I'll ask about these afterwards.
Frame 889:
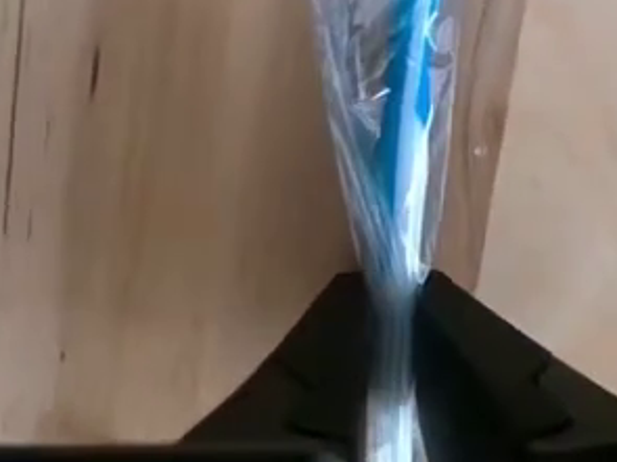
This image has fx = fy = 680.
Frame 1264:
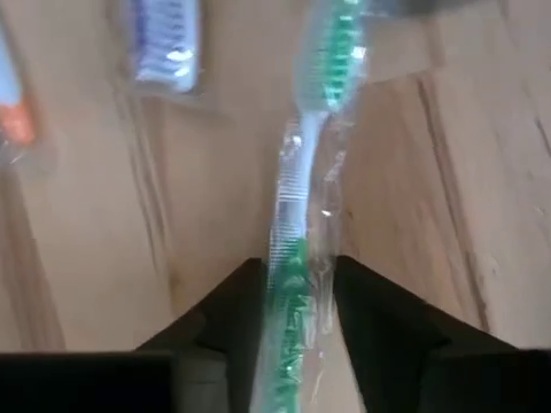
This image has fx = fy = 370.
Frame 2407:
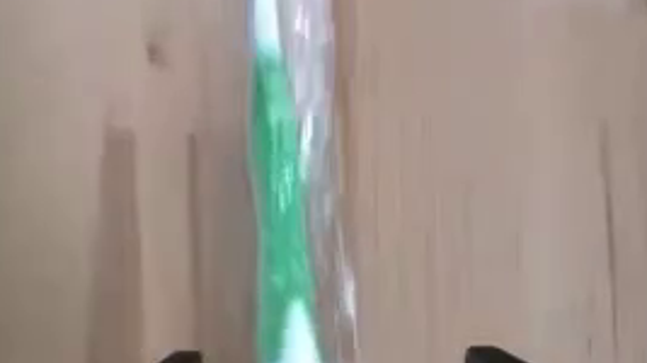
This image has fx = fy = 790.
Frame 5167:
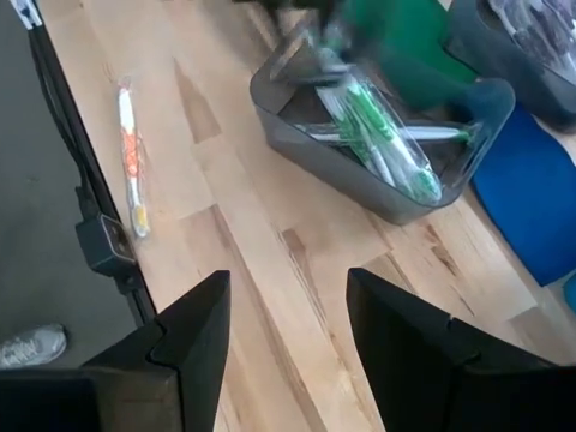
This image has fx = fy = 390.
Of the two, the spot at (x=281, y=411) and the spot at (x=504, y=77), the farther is the spot at (x=504, y=77).
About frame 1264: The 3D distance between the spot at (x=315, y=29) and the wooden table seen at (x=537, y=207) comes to 7.3 cm.
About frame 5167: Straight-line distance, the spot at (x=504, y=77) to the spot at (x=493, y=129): 11.3 cm.
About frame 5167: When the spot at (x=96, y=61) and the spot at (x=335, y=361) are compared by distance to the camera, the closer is the spot at (x=335, y=361).
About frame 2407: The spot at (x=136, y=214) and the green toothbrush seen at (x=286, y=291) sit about 3.5 cm from each other.
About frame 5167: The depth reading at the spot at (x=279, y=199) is 39.4 cm.
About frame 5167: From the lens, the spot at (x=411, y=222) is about 38.9 cm away.
